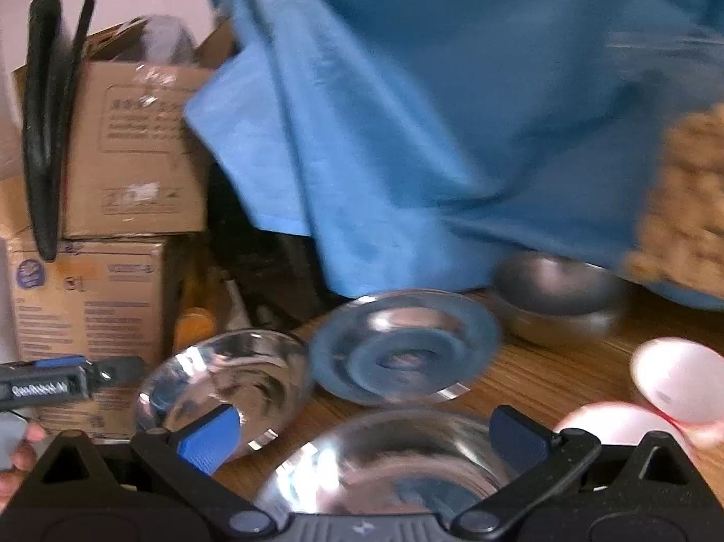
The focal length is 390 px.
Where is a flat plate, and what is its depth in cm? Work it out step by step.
Pixel: (408, 348)
Endpoints: (309, 352), (500, 342)
Size in pixels = √((500 − 309)² + (352 − 342)²) = 191 px
Actual size ≈ 15.6 cm
Depth = focal length × actual size ÷ size in pixels = 390 × 15.6 ÷ 191 = 31.9 cm
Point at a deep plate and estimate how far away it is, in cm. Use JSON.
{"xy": [227, 385], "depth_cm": 34.2}
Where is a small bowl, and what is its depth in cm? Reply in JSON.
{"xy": [560, 295], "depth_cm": 31.9}
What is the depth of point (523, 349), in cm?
30.9
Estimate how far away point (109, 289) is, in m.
0.381
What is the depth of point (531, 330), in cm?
27.9
